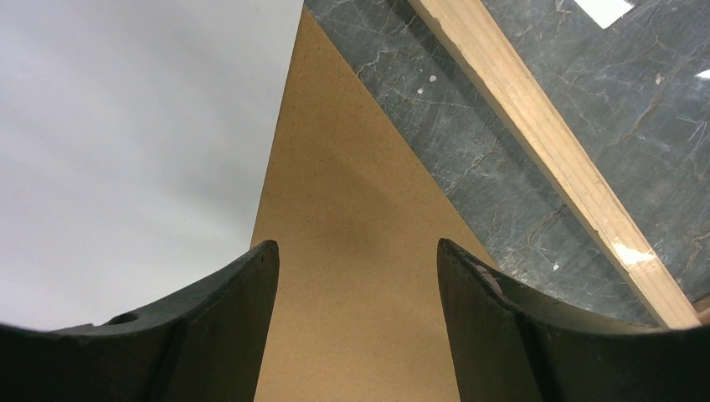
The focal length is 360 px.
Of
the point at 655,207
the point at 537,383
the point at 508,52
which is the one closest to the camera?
the point at 537,383

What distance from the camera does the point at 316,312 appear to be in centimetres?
21.0

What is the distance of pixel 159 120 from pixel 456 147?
135 millimetres

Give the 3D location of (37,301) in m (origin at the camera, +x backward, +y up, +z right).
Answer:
(-0.198, -0.055, -0.178)

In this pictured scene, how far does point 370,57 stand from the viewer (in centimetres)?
15.2

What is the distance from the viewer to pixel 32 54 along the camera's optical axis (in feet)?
0.469

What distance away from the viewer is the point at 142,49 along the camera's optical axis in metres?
0.144

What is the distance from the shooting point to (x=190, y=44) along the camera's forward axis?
144 millimetres

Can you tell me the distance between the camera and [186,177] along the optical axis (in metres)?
0.170

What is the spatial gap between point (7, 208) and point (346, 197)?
163 millimetres

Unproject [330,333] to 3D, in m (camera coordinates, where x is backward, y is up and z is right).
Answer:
(-0.218, -0.079, -0.018)

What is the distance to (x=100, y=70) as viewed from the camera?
0.482ft

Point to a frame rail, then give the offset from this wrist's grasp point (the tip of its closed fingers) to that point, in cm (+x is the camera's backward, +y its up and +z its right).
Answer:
[545,142], offset (-0.3, 4.4, 8.0)

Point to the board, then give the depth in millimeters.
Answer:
(352,210), 183 millimeters

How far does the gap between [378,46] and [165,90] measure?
3.60 inches

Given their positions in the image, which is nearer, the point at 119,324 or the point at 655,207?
the point at 119,324

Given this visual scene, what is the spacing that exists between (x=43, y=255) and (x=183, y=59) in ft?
0.429

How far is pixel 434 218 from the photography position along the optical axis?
187 mm

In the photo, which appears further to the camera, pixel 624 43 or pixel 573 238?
pixel 573 238
